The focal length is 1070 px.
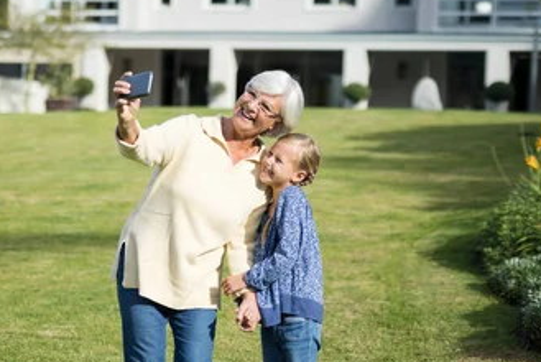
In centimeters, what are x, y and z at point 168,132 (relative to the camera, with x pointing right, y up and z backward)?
(-42, 20, -446)

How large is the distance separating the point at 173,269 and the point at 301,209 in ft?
1.94

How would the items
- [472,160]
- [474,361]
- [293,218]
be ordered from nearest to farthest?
[293,218] < [474,361] < [472,160]

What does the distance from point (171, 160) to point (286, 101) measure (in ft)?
1.78

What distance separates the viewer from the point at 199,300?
4.52m

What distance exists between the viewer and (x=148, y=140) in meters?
4.39

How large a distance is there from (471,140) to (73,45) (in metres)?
16.5

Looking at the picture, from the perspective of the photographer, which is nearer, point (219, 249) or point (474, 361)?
point (219, 249)

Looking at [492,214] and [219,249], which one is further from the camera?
[492,214]

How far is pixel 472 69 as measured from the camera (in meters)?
36.2

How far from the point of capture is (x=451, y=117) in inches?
1026

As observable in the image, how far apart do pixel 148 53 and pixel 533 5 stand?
13.0m

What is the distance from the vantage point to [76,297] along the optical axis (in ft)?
28.2

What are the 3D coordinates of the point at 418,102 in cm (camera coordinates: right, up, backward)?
(418, 221, -3079)

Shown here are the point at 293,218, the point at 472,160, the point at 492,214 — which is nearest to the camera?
the point at 293,218

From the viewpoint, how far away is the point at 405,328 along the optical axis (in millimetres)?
7651

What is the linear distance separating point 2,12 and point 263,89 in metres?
33.9

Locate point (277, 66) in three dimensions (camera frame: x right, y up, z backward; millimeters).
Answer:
(222, 3979, -37633)

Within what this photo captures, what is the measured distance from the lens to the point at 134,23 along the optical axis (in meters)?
36.5

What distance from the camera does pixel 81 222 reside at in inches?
481

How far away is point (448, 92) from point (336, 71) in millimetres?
3803

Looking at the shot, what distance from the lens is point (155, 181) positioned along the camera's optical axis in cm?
454

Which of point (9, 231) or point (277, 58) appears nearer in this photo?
point (9, 231)
